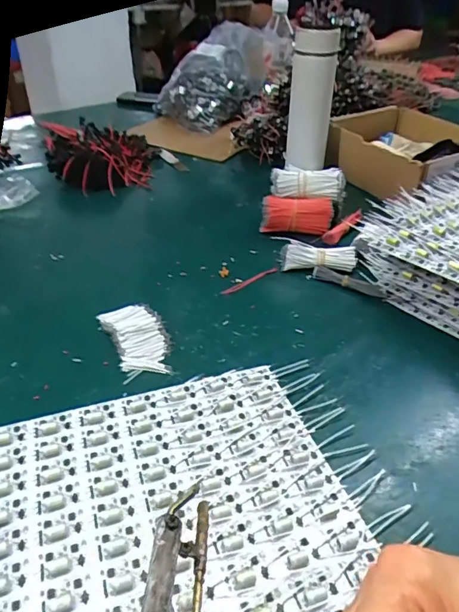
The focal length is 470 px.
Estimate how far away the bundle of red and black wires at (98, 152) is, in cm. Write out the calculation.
Edge pixels: (43, 143), (151, 176)
True size ~ 20.2 cm
Apparent size = sqrt((151 - 43)**2 + (176 - 143)**2) = 113 px
Depth = focal length * true size / apparent size = 470 * 20.2 / 113 = 84.0 cm
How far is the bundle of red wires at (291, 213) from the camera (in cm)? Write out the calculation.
Edge pixels: (262, 213), (333, 218)
True size ~ 9.8 cm
Apparent size = sqrt((333 - 262)**2 + (218 - 213)**2) = 71 px
Depth = focal length * true size / apparent size = 470 * 9.8 / 71 = 64.9 cm
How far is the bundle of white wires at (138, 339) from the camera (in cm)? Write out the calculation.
Edge pixels: (133, 304), (163, 374)
True size ~ 7.5 cm
Apparent size = sqrt((163 - 133)**2 + (374 - 304)**2) = 76 px
Depth = focal length * true size / apparent size = 470 * 7.5 / 76 = 46.4 cm
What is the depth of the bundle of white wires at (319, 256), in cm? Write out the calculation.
Edge pixels: (280, 256), (356, 257)
True size ~ 9.3 cm
Apparent size = sqrt((356 - 280)**2 + (257 - 256)**2) = 76 px
Depth = focal length * true size / apparent size = 470 * 9.3 / 76 = 57.5 cm
